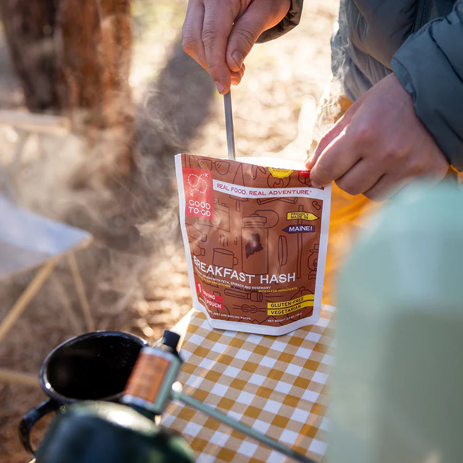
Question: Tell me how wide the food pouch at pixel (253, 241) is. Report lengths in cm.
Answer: About 18.1 cm

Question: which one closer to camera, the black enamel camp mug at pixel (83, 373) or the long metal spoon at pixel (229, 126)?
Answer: The black enamel camp mug

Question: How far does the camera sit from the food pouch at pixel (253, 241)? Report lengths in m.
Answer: About 0.754 m

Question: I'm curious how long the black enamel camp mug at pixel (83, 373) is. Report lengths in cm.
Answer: About 13.2 cm

